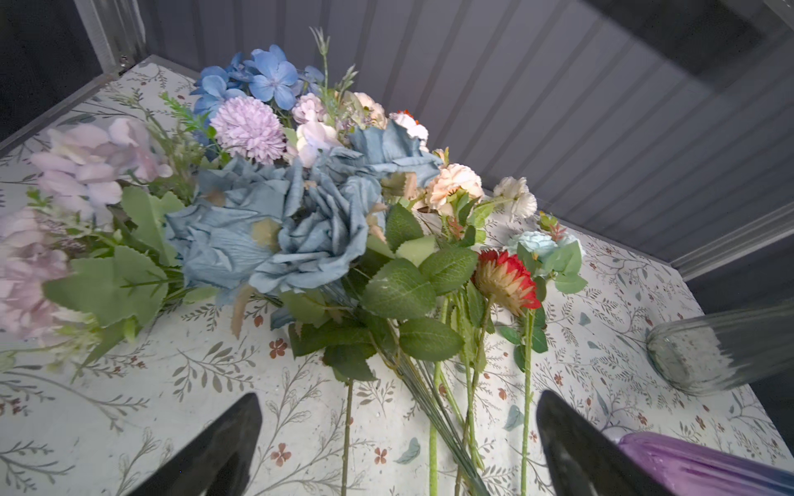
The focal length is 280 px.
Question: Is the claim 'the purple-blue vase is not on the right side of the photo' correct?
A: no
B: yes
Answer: A

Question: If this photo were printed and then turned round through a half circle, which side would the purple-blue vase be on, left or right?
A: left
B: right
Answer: A

